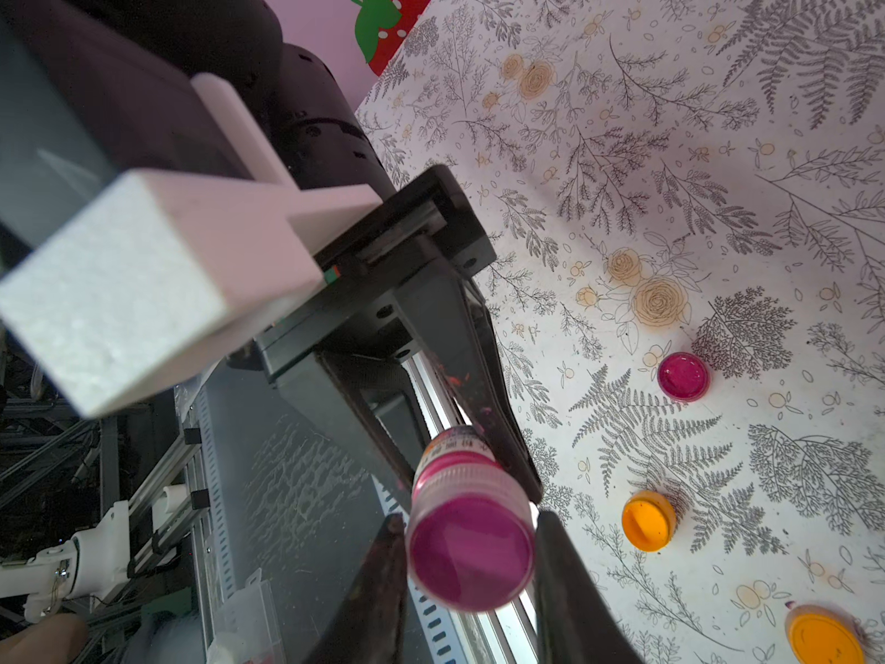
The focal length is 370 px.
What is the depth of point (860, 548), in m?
0.218
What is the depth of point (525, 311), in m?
0.353
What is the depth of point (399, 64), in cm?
47.9
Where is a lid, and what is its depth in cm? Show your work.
Position in the image: (469, 546)
Opposite edges: (406, 537), (533, 537)
Apparent size = 533 - 406 = 127 px
Real size ~ 2.9 cm
Depth = focal length * real size / apparent size = 370 * 2.9 / 127 = 8.4 cm
